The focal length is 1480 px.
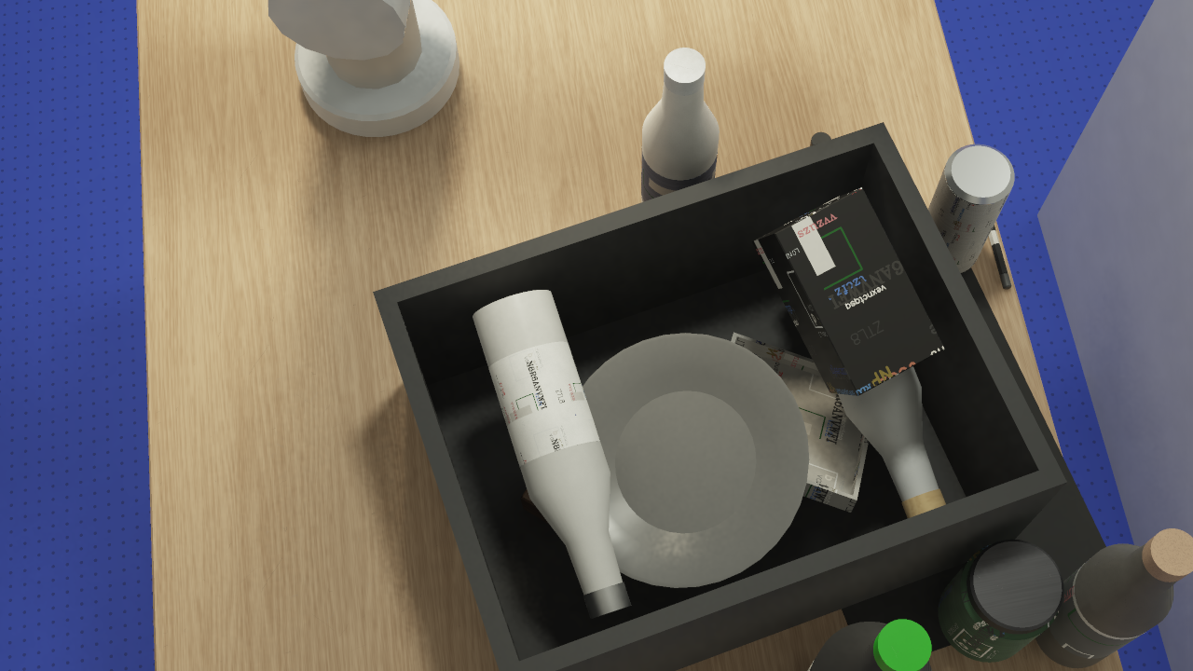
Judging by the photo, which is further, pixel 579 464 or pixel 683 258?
pixel 683 258

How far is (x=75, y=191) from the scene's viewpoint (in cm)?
223.9

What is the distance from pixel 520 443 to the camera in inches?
40.86

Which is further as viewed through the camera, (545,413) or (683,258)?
(683,258)

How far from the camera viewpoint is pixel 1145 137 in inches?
69.90

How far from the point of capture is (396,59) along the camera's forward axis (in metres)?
1.263

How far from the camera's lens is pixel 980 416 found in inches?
42.35

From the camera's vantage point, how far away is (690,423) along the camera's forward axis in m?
1.083

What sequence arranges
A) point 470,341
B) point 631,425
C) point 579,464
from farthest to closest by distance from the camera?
point 470,341 → point 631,425 → point 579,464

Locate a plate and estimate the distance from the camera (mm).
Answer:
(696,458), 1076 mm

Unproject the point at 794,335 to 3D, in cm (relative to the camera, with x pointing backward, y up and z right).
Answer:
(-122.3, 0.0, 16.4)

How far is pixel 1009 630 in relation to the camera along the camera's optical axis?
1023 mm

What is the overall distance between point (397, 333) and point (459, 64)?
0.371m

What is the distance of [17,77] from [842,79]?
151.6 centimetres

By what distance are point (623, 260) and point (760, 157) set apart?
227 mm

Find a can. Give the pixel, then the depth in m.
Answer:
(970, 199), 1.124 m

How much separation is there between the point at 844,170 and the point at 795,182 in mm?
42

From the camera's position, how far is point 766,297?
1.237 meters

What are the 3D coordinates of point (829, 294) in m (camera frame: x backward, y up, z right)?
(-1.011, 0.028, 0.160)
